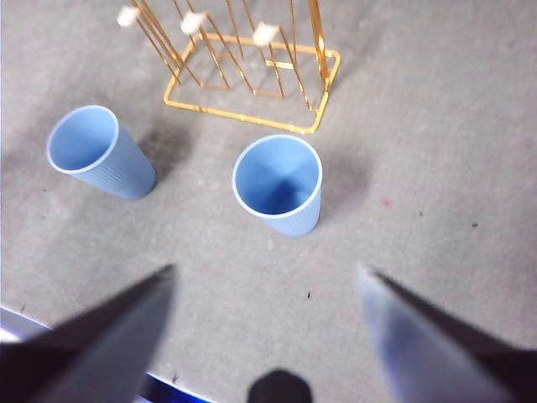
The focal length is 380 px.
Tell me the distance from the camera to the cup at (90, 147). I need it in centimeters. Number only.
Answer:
44.9
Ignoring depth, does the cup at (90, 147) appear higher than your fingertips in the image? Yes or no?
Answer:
Yes.
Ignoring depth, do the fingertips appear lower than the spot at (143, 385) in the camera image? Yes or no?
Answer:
No.
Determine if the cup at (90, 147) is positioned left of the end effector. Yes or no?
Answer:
Yes.
